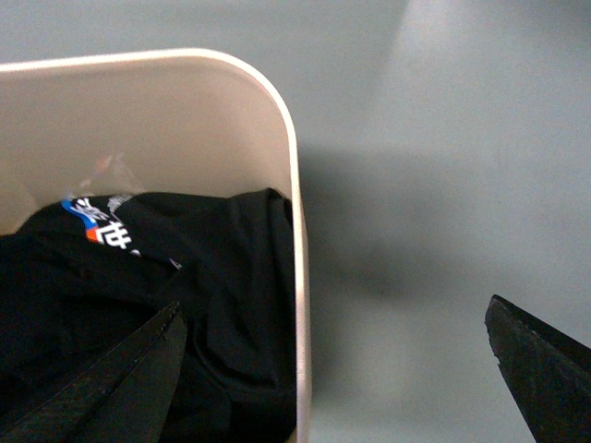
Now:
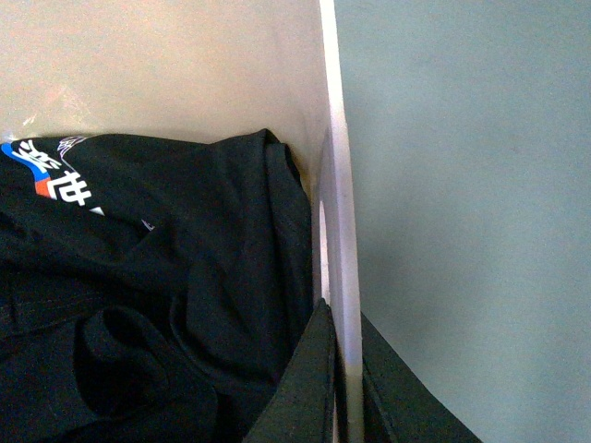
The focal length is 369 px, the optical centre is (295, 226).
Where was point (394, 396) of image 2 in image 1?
on the gripper
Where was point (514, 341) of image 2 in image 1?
hidden
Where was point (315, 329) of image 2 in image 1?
on the gripper
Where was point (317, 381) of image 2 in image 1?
on the gripper
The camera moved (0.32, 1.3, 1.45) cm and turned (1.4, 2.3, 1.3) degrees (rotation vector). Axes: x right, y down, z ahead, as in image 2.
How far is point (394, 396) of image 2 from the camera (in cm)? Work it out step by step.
Match in image 1: it moves with the camera, so can't triangulate
Depth by eye ≈ 6.6 cm
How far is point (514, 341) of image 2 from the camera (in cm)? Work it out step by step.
Match in image 1: hidden, so can't triangulate
Depth by eye ≈ 31.2 cm
